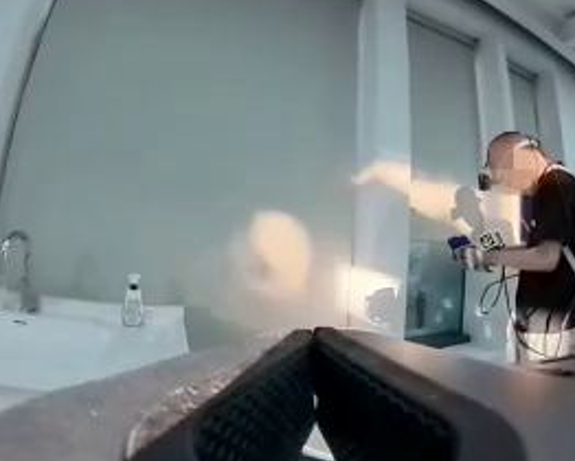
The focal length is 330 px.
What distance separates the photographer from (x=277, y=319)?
143.4 centimetres

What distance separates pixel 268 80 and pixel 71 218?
102.0 centimetres

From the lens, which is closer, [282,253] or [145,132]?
[145,132]

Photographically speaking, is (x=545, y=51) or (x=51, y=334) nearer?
(x=51, y=334)

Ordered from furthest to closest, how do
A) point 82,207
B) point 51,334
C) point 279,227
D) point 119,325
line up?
point 279,227 → point 82,207 → point 119,325 → point 51,334

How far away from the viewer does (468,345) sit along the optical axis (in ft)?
6.26

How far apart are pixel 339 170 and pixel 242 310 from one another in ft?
2.56

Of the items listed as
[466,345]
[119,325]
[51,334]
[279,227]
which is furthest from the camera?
[466,345]

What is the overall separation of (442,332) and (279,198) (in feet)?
4.65

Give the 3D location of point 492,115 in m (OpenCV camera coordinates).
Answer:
(1.374, -0.745, 1.871)

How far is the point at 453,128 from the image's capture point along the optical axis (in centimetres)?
185.5

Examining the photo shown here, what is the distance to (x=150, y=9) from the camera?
1.22 metres

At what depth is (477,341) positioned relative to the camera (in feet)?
6.37

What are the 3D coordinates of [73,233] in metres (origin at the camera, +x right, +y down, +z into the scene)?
(-0.804, 0.031, 1.145)

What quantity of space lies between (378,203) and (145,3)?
1.40 meters

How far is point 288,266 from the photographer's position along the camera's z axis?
1455 mm

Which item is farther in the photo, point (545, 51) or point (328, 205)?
point (545, 51)

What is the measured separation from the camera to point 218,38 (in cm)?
133.1

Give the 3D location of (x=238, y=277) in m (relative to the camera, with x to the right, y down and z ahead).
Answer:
(-0.205, 0.197, 1.373)

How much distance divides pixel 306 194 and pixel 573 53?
8.993 feet

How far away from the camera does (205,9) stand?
1304 millimetres

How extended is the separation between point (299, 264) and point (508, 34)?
2.30 metres

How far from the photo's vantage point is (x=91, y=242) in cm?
116.8
